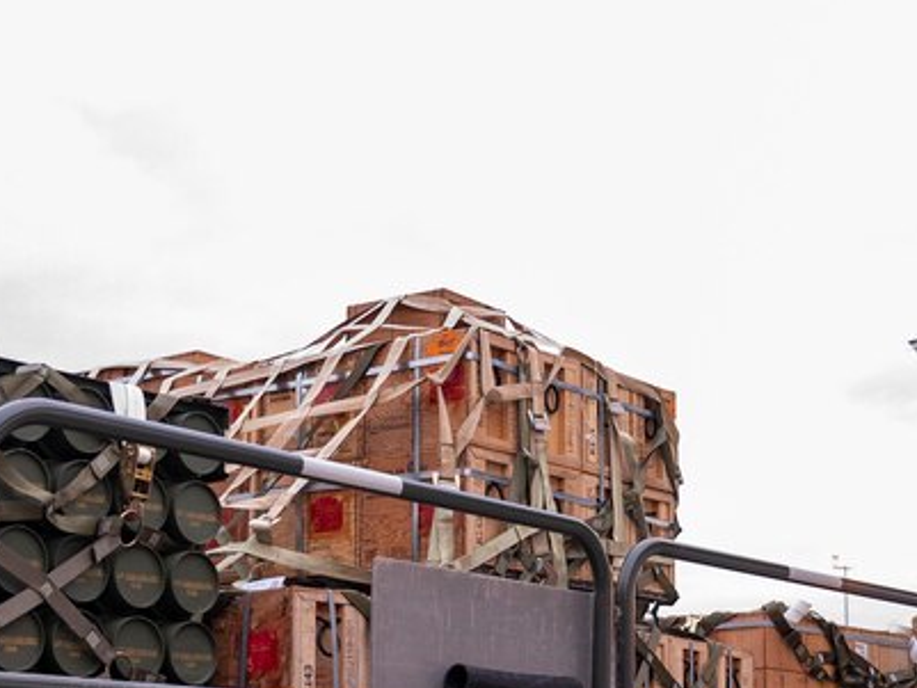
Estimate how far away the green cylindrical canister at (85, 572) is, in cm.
499.2
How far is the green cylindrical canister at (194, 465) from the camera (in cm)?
563.3
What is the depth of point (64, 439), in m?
4.992
